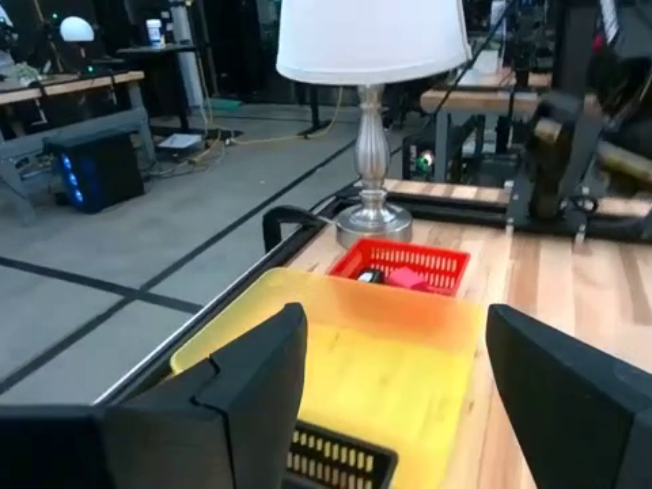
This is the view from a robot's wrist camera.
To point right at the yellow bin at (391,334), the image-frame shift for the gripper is down.
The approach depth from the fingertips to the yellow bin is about 344mm.
